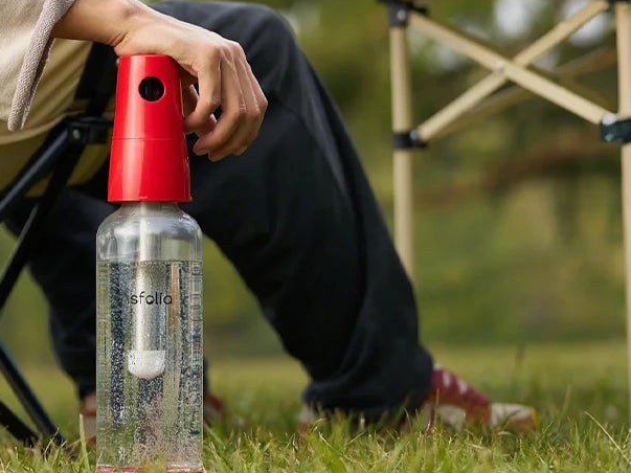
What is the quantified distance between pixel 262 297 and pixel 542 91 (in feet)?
2.11

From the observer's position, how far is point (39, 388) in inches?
165

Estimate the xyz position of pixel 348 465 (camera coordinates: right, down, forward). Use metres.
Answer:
(0.04, 0.25, 1.54)

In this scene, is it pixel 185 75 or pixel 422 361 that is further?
pixel 422 361

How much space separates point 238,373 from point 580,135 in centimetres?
607

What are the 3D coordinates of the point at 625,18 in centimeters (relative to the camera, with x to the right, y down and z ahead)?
(48, -34, 218)

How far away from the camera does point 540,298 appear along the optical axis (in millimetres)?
8260

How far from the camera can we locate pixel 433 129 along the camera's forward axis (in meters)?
2.54

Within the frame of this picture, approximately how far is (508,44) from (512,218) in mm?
1314

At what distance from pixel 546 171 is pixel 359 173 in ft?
29.6

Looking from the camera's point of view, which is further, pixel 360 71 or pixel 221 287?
pixel 360 71

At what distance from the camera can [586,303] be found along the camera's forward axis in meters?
8.15

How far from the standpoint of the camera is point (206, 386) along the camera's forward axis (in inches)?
94.9

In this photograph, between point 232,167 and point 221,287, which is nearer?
point 232,167

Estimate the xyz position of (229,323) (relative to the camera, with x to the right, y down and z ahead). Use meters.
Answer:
(-0.49, 0.50, 8.14)

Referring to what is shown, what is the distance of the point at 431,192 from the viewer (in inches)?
399

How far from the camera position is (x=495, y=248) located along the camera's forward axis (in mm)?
9155

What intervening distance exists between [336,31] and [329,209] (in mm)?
8948

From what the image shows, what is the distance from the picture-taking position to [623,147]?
7.32ft

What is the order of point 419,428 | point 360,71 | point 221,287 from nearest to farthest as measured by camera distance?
point 419,428 → point 221,287 → point 360,71

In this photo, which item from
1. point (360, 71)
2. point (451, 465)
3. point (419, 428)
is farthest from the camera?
point (360, 71)

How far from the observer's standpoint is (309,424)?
1.99 m

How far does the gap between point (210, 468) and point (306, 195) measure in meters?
0.42
